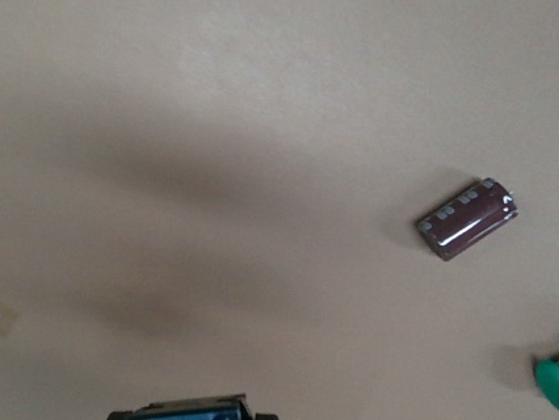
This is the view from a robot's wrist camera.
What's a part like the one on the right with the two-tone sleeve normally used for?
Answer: It looks like an electrolytic capacitor, which stores and smooths electrical charge in a circuit.
What is the longest measurement of the brown cylinder at (465, 218) (millimetres)? No need to be exact. Digits only.
Answer: 55
Say the depth of the brown cylinder at (465, 218). Use millimetres. No need to be exact. Digits only.
Answer: 307
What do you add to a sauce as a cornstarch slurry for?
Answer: To thicken it
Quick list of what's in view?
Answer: A dark brown cylindrical component, part of a green object at the right edge, and a black and blue item at the bottom edge, all on a plain beige surface.
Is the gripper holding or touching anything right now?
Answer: No, nothing can be seen being held or touched by a gripper in this view.
What's the actual width across the brown cylinder at (465, 218) (millimetres)? No need to be exact. Digits only.
Answer: 30
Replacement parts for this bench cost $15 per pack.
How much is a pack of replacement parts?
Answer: $15 per pack
